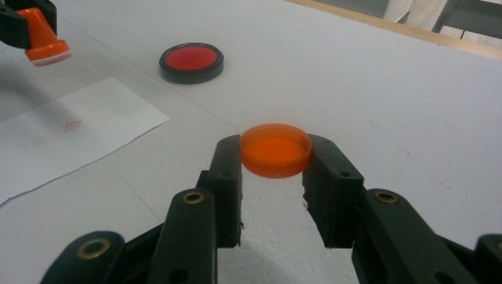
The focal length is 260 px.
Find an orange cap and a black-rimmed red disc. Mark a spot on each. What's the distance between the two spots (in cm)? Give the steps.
Orange cap: pixel (47, 52), depth ≈ 17.2 cm
Black-rimmed red disc: pixel (191, 62), depth ≈ 27.1 cm
Offset in the image plane ≈ 7.8 cm
Depth offset = 27.1 − 17.2 = 9.9 cm
Straight-line distance = √(offset in the image plane² + depth offset²) = √(7.8² + 9.9²) = 12.6 cm
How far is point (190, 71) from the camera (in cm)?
25.7
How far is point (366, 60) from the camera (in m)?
0.30
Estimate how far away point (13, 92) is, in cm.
24.9
